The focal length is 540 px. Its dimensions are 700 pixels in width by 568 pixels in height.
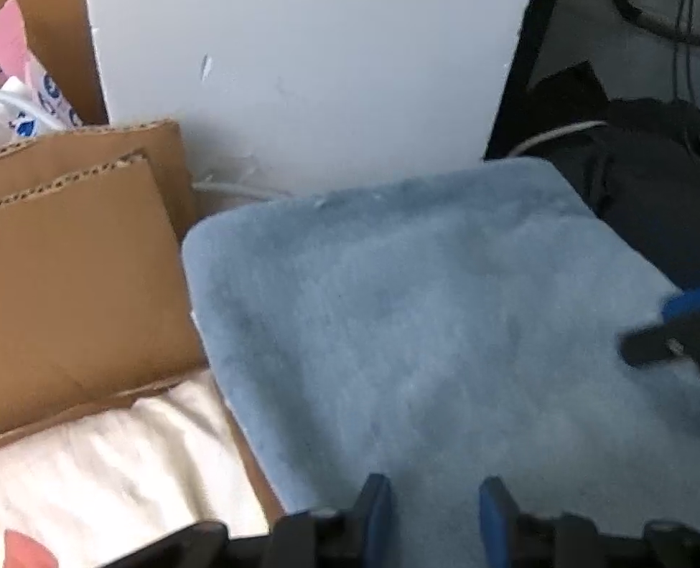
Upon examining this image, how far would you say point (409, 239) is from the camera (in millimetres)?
236

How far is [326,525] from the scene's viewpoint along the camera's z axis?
0.092 m

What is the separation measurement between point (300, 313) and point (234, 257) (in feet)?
0.129

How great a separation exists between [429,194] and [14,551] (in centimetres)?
34.7

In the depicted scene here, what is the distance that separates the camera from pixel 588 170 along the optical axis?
0.391 meters

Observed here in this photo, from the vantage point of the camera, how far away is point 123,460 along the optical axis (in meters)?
0.312

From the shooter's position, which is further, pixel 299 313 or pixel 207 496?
pixel 207 496

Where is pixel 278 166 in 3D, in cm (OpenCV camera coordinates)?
(-4.3, -6.9, 30.4)

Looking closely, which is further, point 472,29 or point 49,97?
point 49,97

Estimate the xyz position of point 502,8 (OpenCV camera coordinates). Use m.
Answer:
(0.082, -0.168, 0.277)

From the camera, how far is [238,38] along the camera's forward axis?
23.7cm

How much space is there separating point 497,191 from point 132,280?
20.3 cm

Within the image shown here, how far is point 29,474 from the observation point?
304 millimetres

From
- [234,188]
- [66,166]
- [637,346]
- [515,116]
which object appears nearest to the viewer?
[637,346]

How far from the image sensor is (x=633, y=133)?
429mm

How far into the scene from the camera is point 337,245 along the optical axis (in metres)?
0.227

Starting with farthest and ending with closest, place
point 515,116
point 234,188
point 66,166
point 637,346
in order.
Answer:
point 515,116, point 234,188, point 66,166, point 637,346

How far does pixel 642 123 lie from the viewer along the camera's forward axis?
0.469m

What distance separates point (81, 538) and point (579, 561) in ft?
1.054

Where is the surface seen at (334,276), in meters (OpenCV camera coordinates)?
(-0.006, -0.003, 0.217)

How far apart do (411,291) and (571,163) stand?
0.260 meters

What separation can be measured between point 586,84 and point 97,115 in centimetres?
49.9
